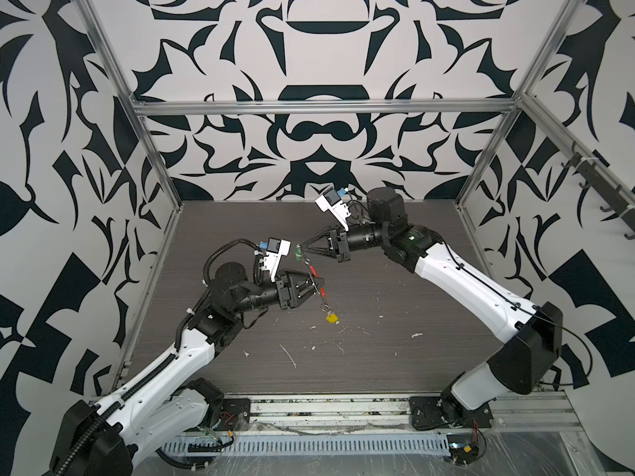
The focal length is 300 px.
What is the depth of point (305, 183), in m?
1.222
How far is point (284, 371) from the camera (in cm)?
82.2
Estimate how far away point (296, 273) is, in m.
0.685
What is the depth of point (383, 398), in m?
0.785
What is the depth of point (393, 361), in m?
0.840
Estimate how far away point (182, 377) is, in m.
0.507
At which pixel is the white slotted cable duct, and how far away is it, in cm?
(428, 441), 71.8 cm
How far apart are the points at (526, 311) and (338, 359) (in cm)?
52.7
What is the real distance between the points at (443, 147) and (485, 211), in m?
0.286
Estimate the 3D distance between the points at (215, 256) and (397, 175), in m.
0.887
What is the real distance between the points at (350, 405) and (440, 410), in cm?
21.8
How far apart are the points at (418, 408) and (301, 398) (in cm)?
29.5
